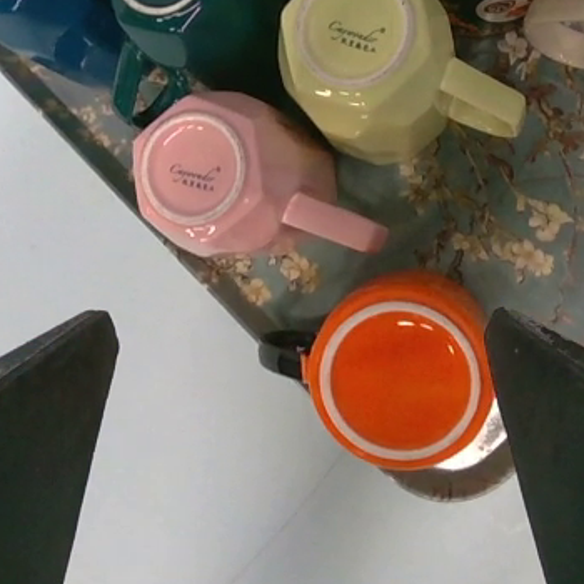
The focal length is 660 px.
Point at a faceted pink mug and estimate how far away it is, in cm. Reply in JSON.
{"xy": [214, 171], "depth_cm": 27.7}
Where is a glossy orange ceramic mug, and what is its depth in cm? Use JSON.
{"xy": [396, 371], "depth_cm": 28.8}
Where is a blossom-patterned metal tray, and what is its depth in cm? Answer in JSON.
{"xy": [499, 221], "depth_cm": 35.7}
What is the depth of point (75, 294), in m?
0.417
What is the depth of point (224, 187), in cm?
27.5
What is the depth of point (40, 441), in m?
0.108
